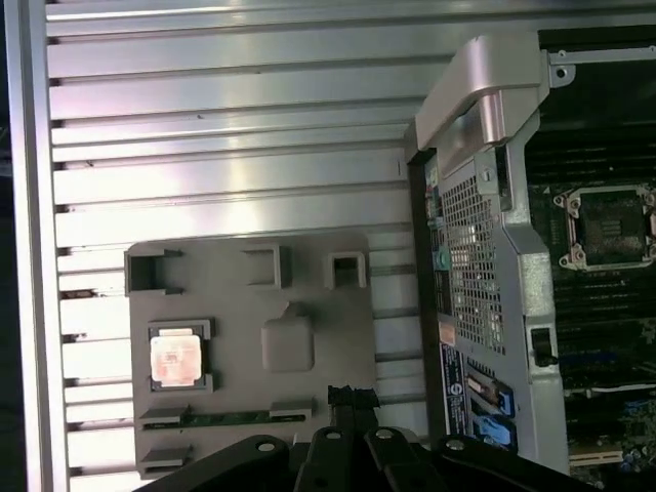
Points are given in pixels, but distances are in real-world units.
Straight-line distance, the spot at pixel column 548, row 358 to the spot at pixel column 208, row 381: 27 centimeters.
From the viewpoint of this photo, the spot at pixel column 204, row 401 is 36 centimeters away.
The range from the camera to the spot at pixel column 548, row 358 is 21 centimeters.
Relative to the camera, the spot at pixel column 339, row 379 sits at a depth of 37 centimeters.
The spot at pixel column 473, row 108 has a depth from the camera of 24 centimeters.
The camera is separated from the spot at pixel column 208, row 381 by 35 centimeters.
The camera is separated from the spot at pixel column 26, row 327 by 36 centimeters.
